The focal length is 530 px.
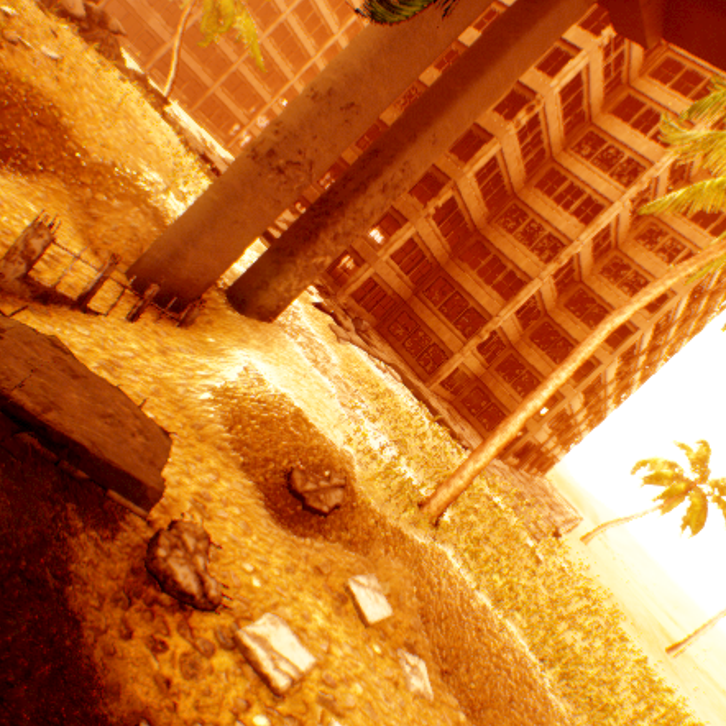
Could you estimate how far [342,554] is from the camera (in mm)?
10088

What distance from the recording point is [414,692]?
8.81 metres

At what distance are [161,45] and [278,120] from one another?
1507 inches

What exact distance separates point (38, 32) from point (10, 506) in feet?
51.7

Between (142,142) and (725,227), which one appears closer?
(142,142)

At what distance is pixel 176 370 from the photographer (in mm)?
11660

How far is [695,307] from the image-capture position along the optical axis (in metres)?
35.8

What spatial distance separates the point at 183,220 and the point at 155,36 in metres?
38.1

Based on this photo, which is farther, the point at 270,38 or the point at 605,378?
the point at 270,38

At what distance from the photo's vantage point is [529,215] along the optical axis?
29.5 metres

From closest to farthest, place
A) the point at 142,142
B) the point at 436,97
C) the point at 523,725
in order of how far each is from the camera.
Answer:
the point at 523,725 < the point at 436,97 < the point at 142,142

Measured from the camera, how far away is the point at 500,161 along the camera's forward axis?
27.1 metres

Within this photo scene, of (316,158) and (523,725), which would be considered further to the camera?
(316,158)

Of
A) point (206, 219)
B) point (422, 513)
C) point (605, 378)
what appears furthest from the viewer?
point (605, 378)

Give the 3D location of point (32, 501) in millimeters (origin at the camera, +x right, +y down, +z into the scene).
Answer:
(-3118, 1320, 5408)

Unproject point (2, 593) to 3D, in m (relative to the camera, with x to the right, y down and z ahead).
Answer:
(-2.88, 1.86, 4.61)

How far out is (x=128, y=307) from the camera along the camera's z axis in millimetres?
12779

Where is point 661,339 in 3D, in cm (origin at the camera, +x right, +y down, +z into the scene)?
(2199, -177, 3648)

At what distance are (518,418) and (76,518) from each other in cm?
935

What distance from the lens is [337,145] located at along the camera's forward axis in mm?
13333

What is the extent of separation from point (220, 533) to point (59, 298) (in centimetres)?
552

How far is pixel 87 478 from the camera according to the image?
6.07 m

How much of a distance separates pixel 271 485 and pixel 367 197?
8.88 metres
